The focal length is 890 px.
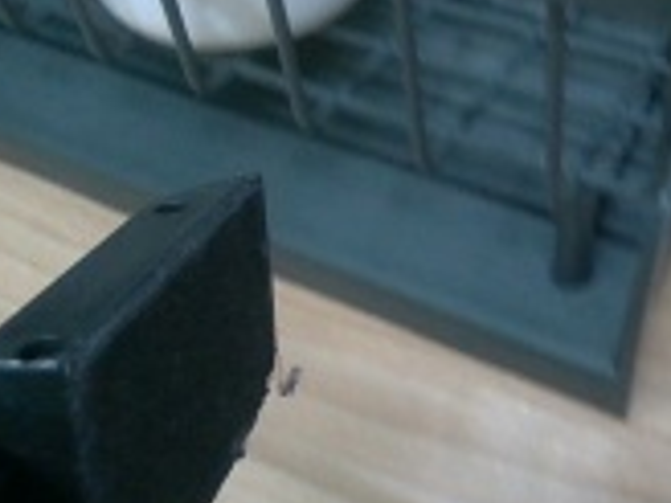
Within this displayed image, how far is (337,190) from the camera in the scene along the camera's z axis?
211mm

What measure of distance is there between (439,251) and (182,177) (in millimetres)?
67

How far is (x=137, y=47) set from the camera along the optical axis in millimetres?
248

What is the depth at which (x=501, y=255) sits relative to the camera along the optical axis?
0.626 feet

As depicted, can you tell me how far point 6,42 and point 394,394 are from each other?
15.2cm

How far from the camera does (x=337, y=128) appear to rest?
216 mm

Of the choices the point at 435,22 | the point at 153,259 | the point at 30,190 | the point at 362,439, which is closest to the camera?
the point at 153,259

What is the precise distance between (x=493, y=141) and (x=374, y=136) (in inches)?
1.19

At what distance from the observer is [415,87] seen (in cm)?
18.0

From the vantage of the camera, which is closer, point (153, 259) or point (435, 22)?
point (153, 259)

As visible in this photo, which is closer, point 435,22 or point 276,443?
point 276,443

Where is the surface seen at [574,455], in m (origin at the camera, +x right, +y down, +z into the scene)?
(0.048, 0.042, 0.177)

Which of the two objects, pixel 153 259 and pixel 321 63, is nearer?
pixel 153 259

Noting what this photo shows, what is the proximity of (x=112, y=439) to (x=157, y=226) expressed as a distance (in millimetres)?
23

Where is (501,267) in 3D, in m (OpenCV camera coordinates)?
(0.036, 0.004, 0.190)

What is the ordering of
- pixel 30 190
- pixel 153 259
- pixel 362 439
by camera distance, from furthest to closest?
1. pixel 30 190
2. pixel 362 439
3. pixel 153 259

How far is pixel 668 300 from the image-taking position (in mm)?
198

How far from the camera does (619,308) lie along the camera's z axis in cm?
17.7

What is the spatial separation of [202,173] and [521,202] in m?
0.078

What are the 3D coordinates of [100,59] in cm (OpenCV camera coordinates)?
(-5.9, -5.1, 24.8)

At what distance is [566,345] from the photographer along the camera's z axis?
0.178m

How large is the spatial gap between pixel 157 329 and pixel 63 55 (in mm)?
199

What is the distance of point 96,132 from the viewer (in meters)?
0.240
